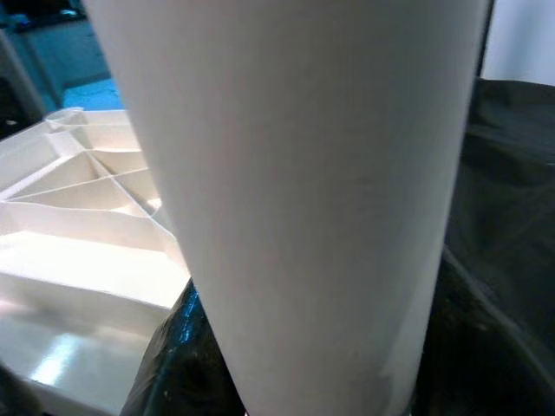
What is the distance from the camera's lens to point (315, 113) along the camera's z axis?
0.041 meters

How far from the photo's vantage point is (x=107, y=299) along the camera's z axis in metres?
0.236

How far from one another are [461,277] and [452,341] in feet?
0.038

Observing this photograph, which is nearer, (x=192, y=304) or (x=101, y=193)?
(x=192, y=304)

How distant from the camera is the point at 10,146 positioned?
14.72 inches

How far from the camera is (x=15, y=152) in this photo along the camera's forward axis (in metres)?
0.367

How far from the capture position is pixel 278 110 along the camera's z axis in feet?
0.136

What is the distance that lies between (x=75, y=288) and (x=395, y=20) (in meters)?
0.262

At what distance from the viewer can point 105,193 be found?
1.106 feet

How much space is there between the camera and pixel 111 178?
13.32 inches

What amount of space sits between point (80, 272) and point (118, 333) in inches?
2.79

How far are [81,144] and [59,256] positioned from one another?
0.200 m

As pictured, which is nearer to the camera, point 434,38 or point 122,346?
point 434,38

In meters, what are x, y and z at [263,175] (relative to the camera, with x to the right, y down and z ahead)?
(-0.002, -0.004, 0.045)

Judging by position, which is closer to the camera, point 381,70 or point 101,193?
point 381,70

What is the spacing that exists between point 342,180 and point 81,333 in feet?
0.814

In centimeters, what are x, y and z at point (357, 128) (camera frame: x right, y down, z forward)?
(1.0, -0.9, 4.3)

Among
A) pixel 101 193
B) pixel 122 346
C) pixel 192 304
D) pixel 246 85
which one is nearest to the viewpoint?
pixel 246 85

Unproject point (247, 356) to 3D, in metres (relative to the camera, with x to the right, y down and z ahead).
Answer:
(-0.005, 0.024, 0.055)

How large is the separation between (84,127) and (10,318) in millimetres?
282

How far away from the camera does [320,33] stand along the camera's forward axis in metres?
0.037

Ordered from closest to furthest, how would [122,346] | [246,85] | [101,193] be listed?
1. [246,85]
2. [122,346]
3. [101,193]

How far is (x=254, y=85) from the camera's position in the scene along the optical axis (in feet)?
0.132
